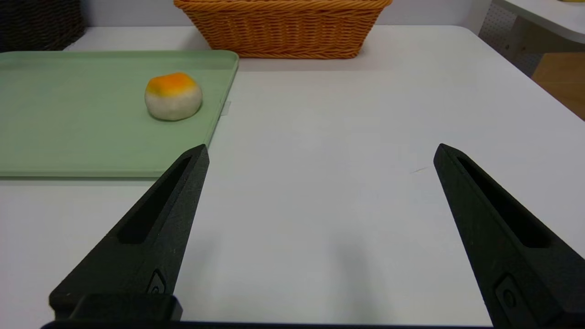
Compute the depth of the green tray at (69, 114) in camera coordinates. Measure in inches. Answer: Approx. 13.5 inches
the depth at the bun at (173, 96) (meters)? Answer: Approx. 0.314 meters
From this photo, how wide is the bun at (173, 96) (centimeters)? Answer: Approx. 6.1 centimeters
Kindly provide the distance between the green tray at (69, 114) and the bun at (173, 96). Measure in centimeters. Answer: Approx. 13.7 centimeters
